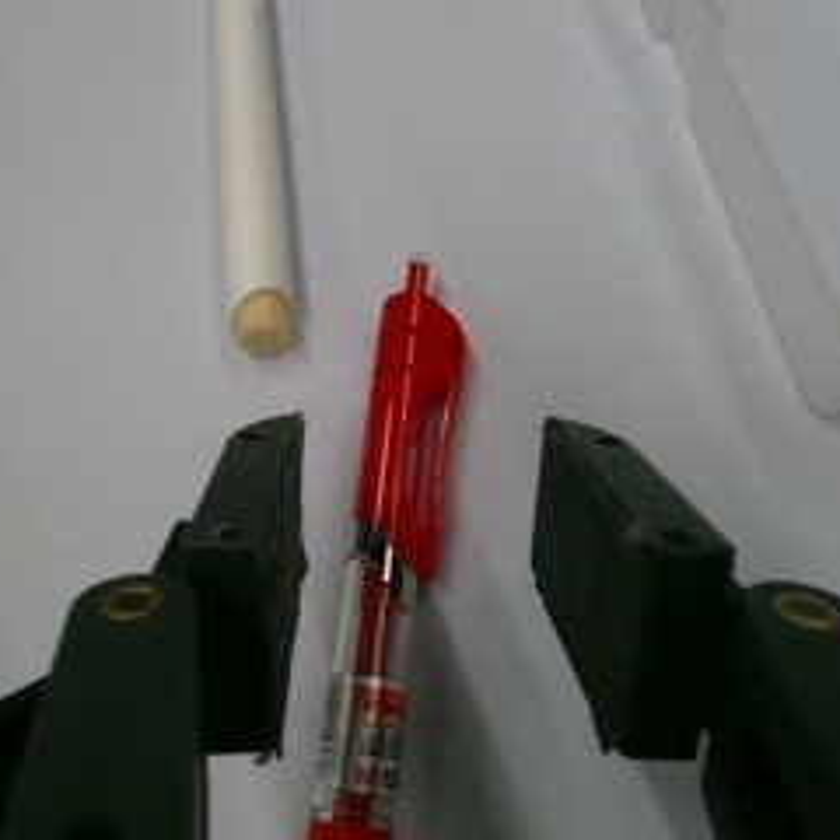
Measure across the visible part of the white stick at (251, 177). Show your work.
Actual size ≈ 1.4 cm
Opposite edges: (217, 179), (287, 176)
Apparent size = √((287 - 217)² + (179 - 176)²) = 70 px
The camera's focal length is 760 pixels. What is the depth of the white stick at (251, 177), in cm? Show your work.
Distance = focal length · actual size / apparent size = 760 · 1.4 / 70 = 15.2 cm
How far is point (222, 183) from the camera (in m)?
0.159
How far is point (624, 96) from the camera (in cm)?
16.3
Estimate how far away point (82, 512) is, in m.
0.142
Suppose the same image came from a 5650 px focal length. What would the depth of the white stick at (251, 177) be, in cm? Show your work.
Distance = focal length · actual size / apparent size = 5650 · 1.4 / 70 = 113.0 cm
